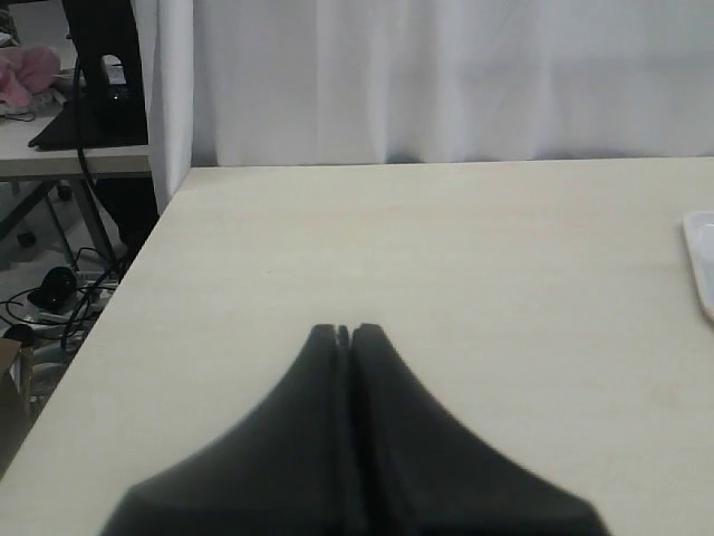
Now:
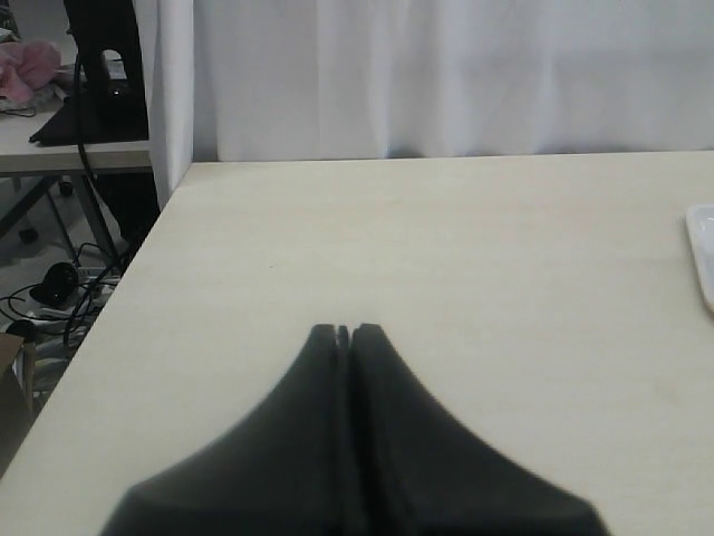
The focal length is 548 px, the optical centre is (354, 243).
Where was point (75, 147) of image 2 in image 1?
[74, 152]
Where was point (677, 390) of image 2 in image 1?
[675, 395]
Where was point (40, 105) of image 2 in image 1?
[39, 110]
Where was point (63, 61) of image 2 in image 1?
[62, 66]
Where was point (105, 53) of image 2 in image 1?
[104, 58]
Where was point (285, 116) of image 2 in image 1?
[284, 121]
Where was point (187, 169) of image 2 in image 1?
[186, 173]
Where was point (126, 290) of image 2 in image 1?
[125, 295]
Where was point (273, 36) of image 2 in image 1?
[273, 41]
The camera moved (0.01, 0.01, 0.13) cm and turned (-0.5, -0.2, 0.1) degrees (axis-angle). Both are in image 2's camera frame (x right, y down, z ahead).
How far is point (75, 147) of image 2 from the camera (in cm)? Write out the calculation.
In image 1: (74, 152)
Lens distortion: small
Corrected for the turn = (74, 152) rotated by (0.5, 0.2, -0.1) degrees = (76, 148)
Shift in x = 76 − 75 = 1 px, too small to triangulate
Depth by eye ≈ 76.5 cm
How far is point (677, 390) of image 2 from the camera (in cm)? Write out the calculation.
In image 1: (675, 395)
Lens distortion: small
Corrected for the turn = (675, 395) rotated by (0.5, 0.2, -0.1) degrees = (677, 390)
Shift in x = 677 − 677 = 0 px, too small to triangulate
Depth by eye ≈ 36.2 cm
